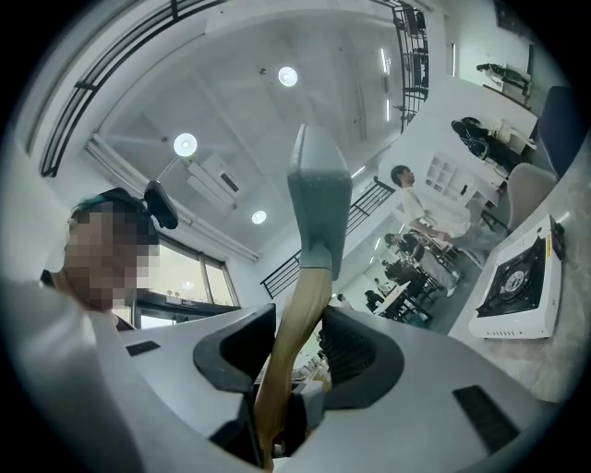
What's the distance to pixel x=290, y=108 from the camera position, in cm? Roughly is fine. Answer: ~358 cm
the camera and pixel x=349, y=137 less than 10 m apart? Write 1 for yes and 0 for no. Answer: 1
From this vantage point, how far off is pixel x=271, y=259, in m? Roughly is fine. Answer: ~5.17 m
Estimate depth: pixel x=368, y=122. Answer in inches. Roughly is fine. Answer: ~208 in
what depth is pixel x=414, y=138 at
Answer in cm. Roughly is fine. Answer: ~249 cm
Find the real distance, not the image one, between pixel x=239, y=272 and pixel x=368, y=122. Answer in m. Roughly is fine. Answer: ~8.71 m
